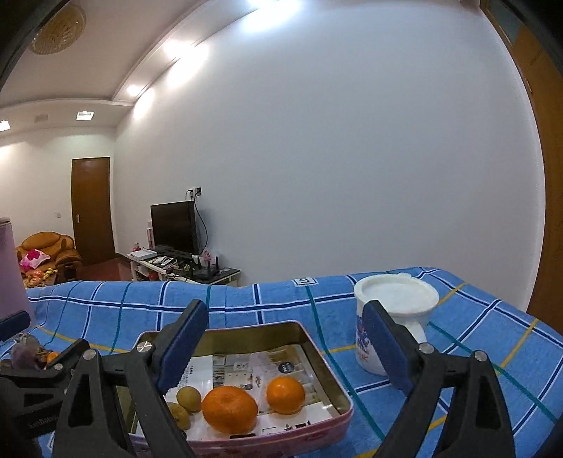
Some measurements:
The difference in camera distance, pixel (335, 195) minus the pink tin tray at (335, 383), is 38.7 inches.
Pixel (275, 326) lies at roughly 9.9 inches from the camera.
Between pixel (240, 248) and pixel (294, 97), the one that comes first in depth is pixel (294, 97).
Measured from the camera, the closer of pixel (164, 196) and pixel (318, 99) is pixel (318, 99).
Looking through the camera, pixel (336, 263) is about 47.2 inches away.
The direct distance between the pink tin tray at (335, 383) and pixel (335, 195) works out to 42.5 inches.
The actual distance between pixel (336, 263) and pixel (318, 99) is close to 38.4 inches.
